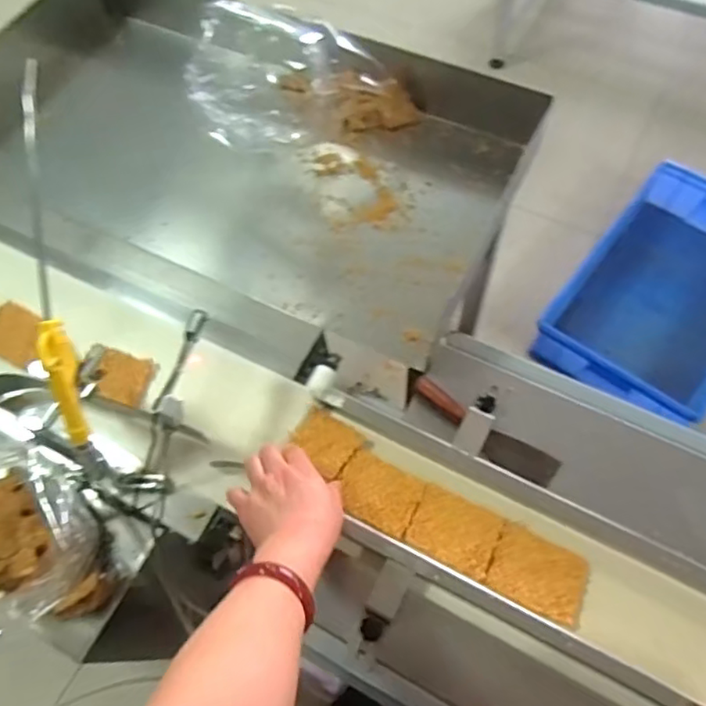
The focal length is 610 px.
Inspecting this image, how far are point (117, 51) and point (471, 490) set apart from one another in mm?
979

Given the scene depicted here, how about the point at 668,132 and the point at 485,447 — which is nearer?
the point at 485,447

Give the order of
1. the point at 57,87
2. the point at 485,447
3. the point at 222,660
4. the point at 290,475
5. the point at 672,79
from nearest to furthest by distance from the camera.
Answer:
the point at 222,660 → the point at 290,475 → the point at 485,447 → the point at 57,87 → the point at 672,79

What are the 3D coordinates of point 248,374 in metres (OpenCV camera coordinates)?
(-0.123, 0.025, 0.721)

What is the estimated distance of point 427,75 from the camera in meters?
0.87

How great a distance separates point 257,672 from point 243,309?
0.49m

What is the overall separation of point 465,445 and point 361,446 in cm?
11.5

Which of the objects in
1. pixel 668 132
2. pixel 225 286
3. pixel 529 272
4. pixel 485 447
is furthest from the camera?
pixel 668 132

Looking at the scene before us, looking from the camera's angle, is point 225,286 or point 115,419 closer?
point 115,419

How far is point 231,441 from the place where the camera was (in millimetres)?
699

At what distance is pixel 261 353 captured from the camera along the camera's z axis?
2.418 feet

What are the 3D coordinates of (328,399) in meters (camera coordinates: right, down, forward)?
(-0.028, 0.053, 0.699)

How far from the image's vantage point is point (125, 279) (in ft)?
2.67

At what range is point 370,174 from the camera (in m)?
0.88

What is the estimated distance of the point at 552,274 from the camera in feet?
5.21

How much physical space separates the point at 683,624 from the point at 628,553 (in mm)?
79

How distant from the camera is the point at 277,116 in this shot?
33.72 inches

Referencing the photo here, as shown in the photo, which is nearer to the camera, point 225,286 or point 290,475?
point 290,475

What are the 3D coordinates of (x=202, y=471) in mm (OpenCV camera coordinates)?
(-170, 134, 692)

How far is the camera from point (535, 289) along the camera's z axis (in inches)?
62.10

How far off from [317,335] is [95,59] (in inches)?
27.99

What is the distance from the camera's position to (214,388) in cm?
71.4

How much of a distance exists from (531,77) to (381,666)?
67.04 inches
